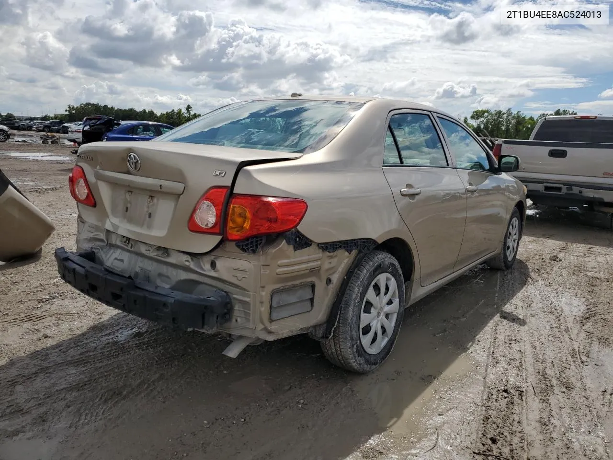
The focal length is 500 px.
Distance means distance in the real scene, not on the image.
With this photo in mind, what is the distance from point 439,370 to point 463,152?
2.07 metres

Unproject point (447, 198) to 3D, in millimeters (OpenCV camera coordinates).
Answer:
(1088, -242, 3848)

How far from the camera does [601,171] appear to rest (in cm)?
788

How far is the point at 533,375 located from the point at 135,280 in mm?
2651

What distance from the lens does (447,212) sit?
12.6 ft

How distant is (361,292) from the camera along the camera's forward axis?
2982mm

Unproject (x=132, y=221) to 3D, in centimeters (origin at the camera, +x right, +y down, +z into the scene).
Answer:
(-99, -5, 285)

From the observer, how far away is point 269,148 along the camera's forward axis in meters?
3.01

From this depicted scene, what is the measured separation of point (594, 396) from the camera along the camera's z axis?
10.3 ft

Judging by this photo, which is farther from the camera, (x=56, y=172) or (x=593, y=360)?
(x=56, y=172)

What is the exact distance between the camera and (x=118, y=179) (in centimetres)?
290

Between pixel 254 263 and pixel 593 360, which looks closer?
pixel 254 263

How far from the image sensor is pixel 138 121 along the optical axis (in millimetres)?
16703

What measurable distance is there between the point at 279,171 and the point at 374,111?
112 cm

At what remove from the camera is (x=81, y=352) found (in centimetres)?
340

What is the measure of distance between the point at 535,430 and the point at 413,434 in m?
0.70

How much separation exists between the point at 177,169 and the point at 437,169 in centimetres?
212

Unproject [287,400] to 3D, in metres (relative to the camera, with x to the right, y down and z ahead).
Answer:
(-0.11, 1.01, 2.95)

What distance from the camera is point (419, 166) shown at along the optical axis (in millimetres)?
3656

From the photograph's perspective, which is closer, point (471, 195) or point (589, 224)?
point (471, 195)

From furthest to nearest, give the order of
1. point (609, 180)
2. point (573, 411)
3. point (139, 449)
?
point (609, 180), point (573, 411), point (139, 449)

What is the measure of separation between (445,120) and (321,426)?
9.48ft

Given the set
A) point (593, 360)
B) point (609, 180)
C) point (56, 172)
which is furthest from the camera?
point (56, 172)
